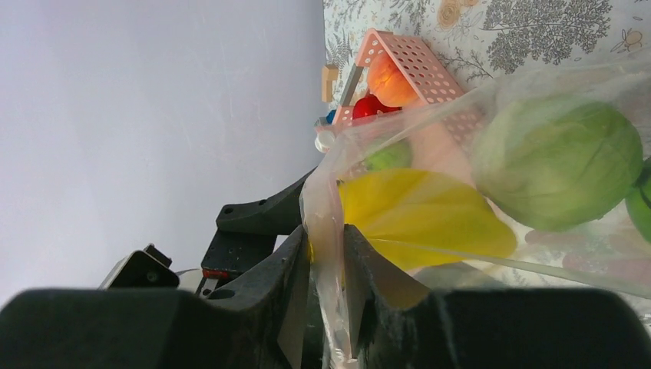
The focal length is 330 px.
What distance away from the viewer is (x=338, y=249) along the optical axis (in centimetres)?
14.3

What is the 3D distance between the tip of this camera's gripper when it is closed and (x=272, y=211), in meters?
0.115

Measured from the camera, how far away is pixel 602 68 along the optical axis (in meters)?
0.279

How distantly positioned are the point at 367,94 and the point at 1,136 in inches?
26.57

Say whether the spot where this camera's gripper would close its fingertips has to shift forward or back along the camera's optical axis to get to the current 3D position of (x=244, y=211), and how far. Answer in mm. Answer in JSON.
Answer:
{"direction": "forward", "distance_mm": 122}

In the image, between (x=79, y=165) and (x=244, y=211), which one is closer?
(x=244, y=211)

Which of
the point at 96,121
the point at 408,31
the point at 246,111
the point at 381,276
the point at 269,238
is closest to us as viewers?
the point at 381,276

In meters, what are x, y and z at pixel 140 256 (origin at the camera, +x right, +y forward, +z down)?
(-0.137, 0.240, 0.050)

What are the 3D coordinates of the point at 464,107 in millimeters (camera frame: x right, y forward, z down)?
(111, 269, -66)

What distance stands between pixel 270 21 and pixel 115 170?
19.00 inches

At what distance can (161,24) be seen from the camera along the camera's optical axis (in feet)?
2.246

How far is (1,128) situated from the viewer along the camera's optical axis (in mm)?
606

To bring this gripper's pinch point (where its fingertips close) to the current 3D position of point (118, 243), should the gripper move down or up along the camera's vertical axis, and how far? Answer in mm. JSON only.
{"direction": "down", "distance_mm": 104}

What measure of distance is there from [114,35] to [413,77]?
0.612m

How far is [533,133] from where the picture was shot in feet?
0.859

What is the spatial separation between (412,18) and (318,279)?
46.7 cm

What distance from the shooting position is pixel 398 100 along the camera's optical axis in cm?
45.9

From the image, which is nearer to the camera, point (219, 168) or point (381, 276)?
point (381, 276)

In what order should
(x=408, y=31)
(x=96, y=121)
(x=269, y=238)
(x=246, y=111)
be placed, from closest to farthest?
1. (x=269, y=238)
2. (x=408, y=31)
3. (x=96, y=121)
4. (x=246, y=111)

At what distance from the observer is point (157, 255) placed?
253mm

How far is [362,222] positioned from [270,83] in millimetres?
694

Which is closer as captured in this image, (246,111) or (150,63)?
(150,63)

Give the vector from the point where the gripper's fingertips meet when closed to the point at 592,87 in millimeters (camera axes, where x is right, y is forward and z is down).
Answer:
(224, 129, -104)

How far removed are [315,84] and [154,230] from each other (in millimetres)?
527

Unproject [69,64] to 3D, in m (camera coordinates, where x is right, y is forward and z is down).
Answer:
(-0.499, 0.632, -0.239)

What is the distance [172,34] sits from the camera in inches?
27.41

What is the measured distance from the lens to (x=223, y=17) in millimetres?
733
